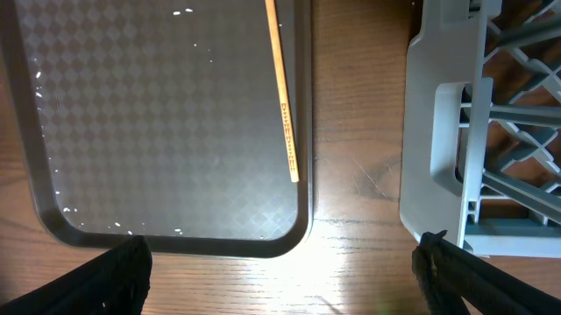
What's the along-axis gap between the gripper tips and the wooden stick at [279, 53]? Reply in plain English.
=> In the gripper's forward direction, the gap from the tips to the wooden stick at [279, 53] measures 19.0 centimetres.
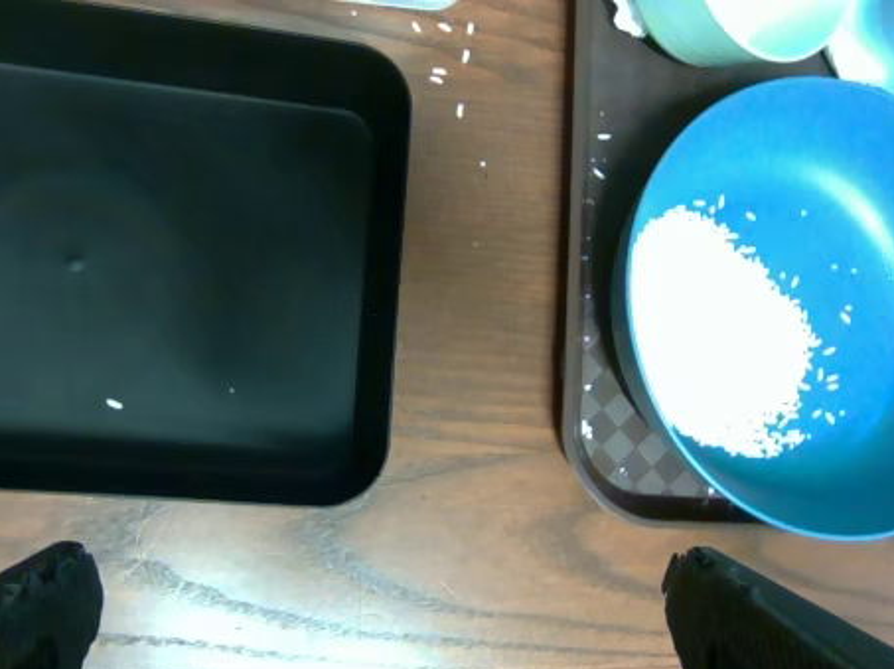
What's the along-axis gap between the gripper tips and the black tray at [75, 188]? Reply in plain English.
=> In the gripper's forward direction, the gap from the tips to the black tray at [75, 188] measures 20.2 centimetres.
